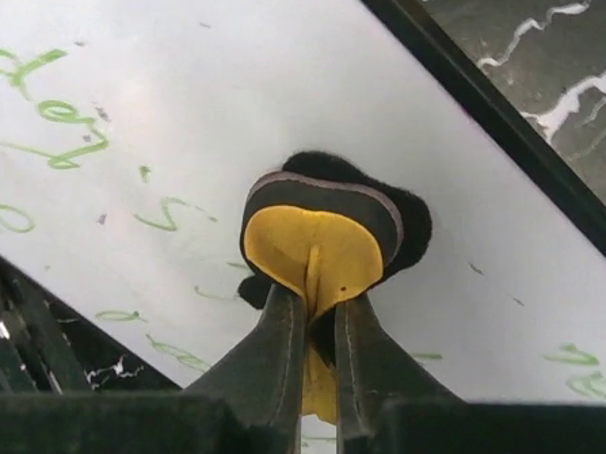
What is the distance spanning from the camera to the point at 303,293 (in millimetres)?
124

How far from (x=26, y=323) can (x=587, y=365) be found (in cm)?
30.1

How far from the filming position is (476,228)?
126mm

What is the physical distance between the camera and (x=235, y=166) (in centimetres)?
14.4

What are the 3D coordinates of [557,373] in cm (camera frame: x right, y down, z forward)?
(6.6, 3.8, 14.9)

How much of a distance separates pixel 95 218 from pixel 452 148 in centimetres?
12.2

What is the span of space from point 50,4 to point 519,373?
14.7cm

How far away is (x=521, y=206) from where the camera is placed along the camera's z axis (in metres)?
0.12

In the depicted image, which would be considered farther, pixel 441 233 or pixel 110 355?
pixel 110 355

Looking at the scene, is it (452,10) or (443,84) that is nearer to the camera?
(443,84)

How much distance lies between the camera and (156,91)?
13.7 cm

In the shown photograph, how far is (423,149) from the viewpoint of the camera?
11.8 centimetres

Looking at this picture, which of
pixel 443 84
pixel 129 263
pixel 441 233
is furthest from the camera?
pixel 129 263

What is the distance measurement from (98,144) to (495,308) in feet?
0.37

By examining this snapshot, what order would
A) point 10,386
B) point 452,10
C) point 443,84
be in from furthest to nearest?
point 10,386
point 452,10
point 443,84

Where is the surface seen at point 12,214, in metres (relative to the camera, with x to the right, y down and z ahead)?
(-0.102, -0.004, 0.212)

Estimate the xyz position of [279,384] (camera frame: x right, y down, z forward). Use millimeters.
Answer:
(-3, 22, 82)

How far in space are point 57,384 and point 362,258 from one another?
276 mm

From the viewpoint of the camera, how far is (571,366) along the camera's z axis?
0.14 meters

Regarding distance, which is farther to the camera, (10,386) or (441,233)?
(10,386)

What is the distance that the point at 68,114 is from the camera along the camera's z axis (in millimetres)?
157

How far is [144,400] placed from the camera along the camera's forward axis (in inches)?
1.41

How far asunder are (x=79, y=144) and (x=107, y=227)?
0.03 m
